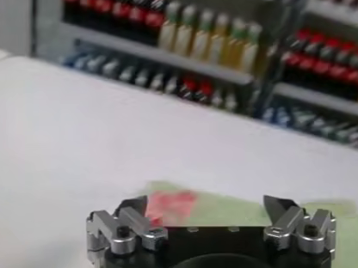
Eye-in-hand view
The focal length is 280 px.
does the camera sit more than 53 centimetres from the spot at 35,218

no

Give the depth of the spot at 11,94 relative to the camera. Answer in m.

0.433 metres

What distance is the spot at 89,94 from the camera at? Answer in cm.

49.8 centimetres

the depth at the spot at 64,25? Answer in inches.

48.1 inches

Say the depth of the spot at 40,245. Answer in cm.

23.5 centimetres

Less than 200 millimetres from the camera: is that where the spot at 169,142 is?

no

